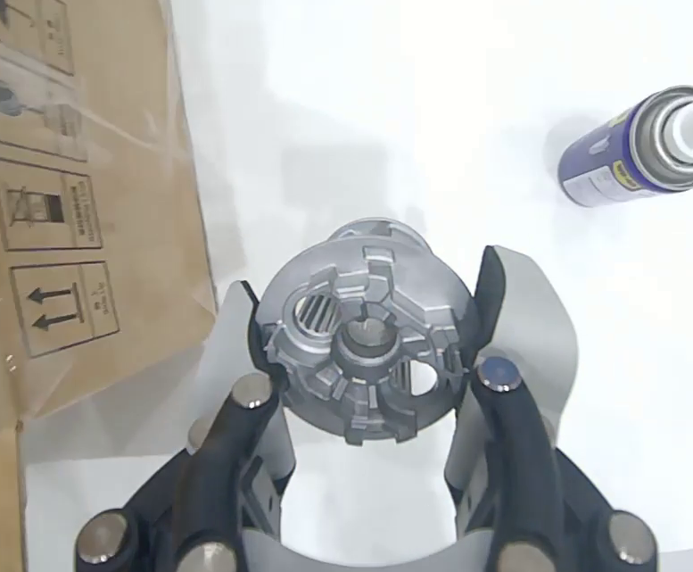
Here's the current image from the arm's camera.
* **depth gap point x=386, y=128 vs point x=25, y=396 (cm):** 11.6
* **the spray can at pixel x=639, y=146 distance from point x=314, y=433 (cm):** 26.4
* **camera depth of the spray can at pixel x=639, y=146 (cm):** 17.5
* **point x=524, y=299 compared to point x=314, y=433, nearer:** point x=524, y=299
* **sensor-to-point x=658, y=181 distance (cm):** 17.6
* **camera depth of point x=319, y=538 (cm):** 32.1
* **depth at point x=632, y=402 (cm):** 27.4
